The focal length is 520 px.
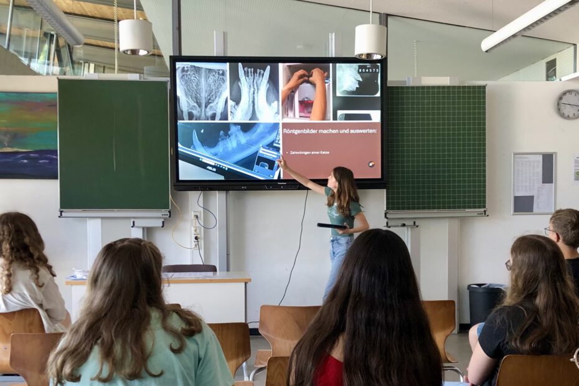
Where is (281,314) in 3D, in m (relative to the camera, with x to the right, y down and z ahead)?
(-0.04, 0.62, 2.68)

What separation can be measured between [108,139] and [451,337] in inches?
147

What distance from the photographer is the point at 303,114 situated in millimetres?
4742

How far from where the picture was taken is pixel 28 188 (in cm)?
488

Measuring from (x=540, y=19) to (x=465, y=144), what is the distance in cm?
131

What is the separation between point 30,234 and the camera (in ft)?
8.96

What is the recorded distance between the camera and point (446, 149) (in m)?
5.00

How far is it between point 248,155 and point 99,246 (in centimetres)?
163

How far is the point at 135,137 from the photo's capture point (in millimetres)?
4715

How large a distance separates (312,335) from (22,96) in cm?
445

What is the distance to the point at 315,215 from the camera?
5.15 meters

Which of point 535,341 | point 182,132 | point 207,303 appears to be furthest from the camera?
point 182,132

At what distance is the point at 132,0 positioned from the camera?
17.0ft

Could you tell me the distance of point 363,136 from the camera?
4.80 meters

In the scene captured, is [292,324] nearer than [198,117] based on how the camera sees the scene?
Yes

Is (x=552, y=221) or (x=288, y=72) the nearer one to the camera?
(x=552, y=221)

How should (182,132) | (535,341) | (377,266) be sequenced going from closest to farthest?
(377,266)
(535,341)
(182,132)

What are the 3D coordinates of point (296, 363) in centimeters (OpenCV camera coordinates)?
(2, 43, 133)

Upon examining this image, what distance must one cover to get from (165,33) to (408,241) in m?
3.13

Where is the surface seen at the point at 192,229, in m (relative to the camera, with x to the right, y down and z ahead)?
(-0.93, 0.35, 5.01)

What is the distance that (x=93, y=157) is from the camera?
4.68 m

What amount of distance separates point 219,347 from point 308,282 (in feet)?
12.1

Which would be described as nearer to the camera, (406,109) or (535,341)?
(535,341)
